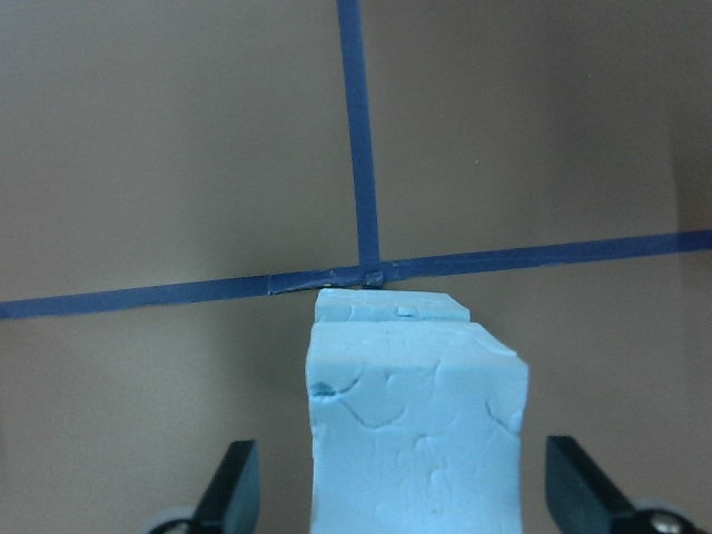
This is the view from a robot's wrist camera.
How far does the camera sit from the spot at (28, 127) (centimetres)?
Answer:
24.1 centimetres
How far back from the lens is the spot at (256, 22) (centimetres)?
Answer:
23.5 centimetres
What distance is the spot at (120, 50) from the camera at (centimetres)?
Answer:
23.6 centimetres
Guess how far the spot at (575, 408) is from the lens. (Unit: centimetres)
Answer:
26.3 centimetres
Which is closer to the camera if you compare the spot at (383, 244) and the spot at (324, 409)?
Answer:
the spot at (324, 409)
Distance between the spot at (256, 22) and the spot at (575, 408) please
(Unit: centimetres)
Answer:
24.1 centimetres
